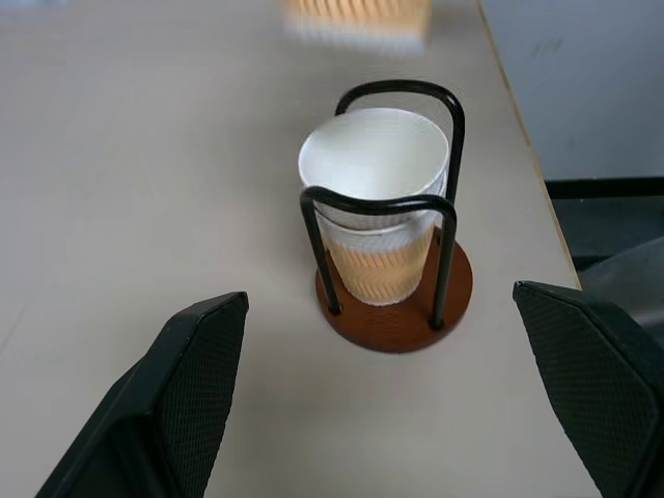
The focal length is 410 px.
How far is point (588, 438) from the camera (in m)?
0.075
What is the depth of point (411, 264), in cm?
22.3
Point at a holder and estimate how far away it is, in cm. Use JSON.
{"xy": [407, 334], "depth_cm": 24.7}
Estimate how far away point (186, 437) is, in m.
0.067
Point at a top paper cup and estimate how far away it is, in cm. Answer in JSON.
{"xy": [377, 153], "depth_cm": 21.3}
